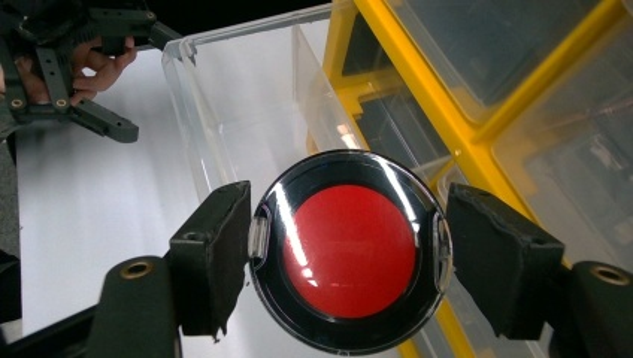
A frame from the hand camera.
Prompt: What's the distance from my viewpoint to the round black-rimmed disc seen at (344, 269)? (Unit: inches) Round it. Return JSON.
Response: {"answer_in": 3}

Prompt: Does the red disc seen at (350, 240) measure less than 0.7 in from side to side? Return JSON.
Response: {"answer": false}

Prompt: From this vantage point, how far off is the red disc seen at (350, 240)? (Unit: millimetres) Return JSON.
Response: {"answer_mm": 84}

